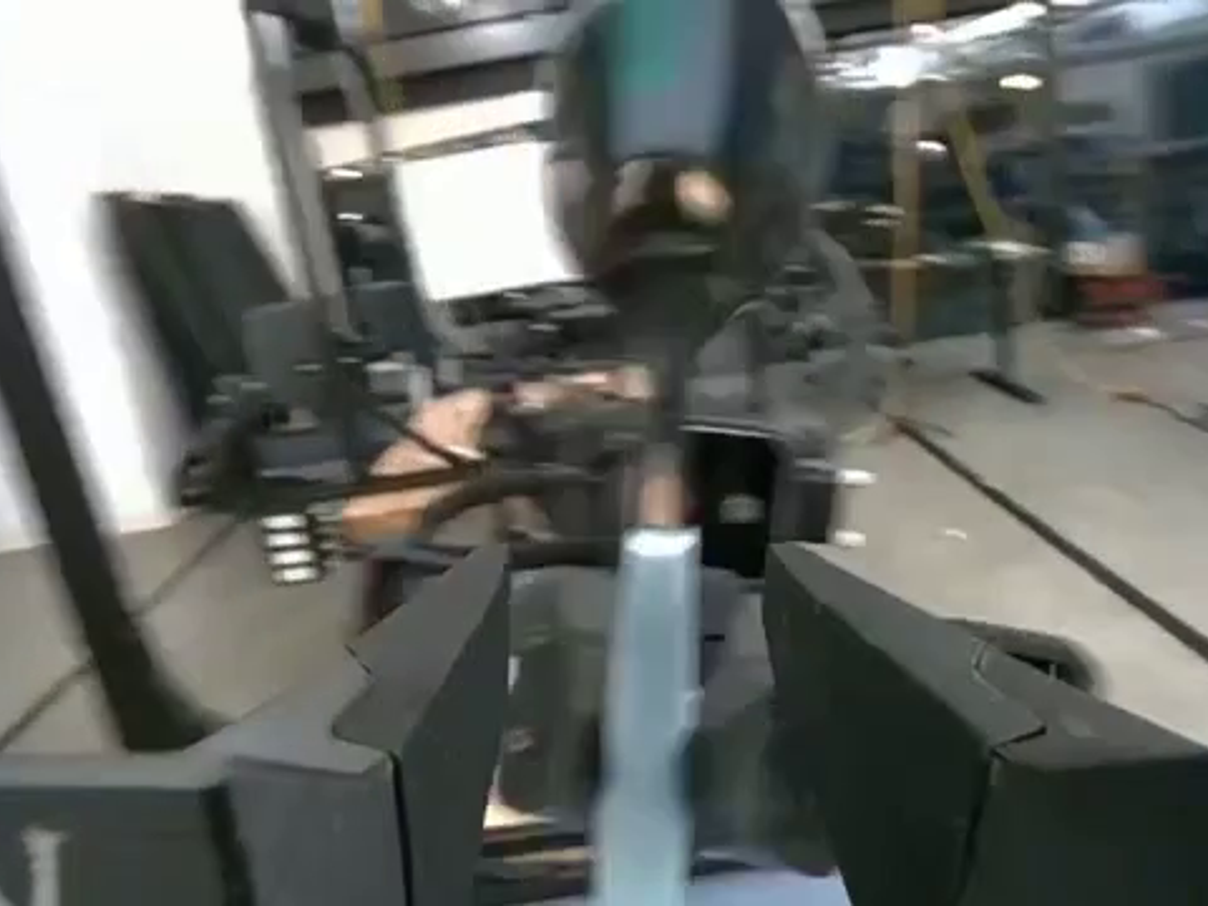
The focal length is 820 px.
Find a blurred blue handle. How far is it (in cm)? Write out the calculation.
Location: (655, 627)
Endpoints: (604, 713), (697, 719)
Size in pixels = √((697 − 604)² + (719 − 713)²) = 93 px
Real size ≈ 1.6 cm
Depth = focal length × real size / size in pixels = 820 × 1.6 / 93 = 14.1 cm
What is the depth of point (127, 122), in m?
3.877
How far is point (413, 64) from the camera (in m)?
4.925
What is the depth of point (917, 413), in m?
4.353
